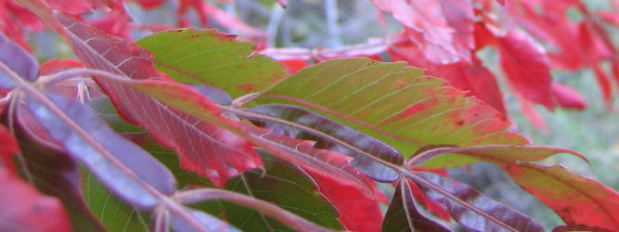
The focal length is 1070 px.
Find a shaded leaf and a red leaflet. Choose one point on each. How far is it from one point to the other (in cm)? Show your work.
Shaded leaf: pixel (391, 105), depth ≈ 24.5 cm
Red leaflet: pixel (155, 114), depth ≈ 22.3 cm
Gap in the image plane ≈ 5.1 cm
Depth gap = 24.5 - 22.3 = 2.2 cm
Straight-line distance = sqrt(gap in the image plane^2 + depth gap^2) = sqrt(5.1^2 + 2.2^2) = 5.6 cm
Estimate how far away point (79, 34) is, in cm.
22.9
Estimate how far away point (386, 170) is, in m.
0.232
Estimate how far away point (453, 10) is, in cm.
30.7
